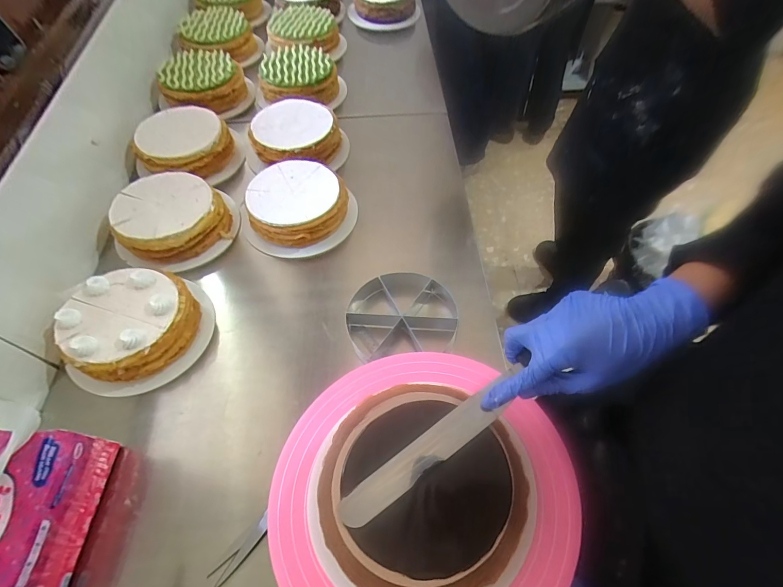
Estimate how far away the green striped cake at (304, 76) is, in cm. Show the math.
Endpoints: (258, 77), (339, 77)
Real size ≈ 19.2 cm
Apparent size = 339 − 258 = 81 px
Focal length ≈ 370 px
Depth = focal length × real size / apparent size = 370 × 19.2 / 81 = 87.7 cm
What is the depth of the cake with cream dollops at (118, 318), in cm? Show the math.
Endpoints: (53, 326), (200, 326)
Real size ≈ 22.1 cm
Apparent size = 200 − 53 = 147 px
Depth = focal length × real size / apparent size = 370 × 22.1 / 147 = 55.6 cm
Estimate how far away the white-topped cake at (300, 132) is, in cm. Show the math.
Endpoints: (248, 132), (341, 132)
Real size ≈ 19.5 cm
Apparent size = 341 − 248 = 93 px
Depth = focal length × real size / apparent size = 370 × 19.5 / 93 = 77.6 cm
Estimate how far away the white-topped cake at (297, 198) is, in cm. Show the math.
Endpoints: (244, 203), (349, 203)
Real size ≈ 19.3 cm
Apparent size = 349 − 244 = 105 px
Depth = focal length × real size / apparent size = 370 × 19.3 / 105 = 68.0 cm
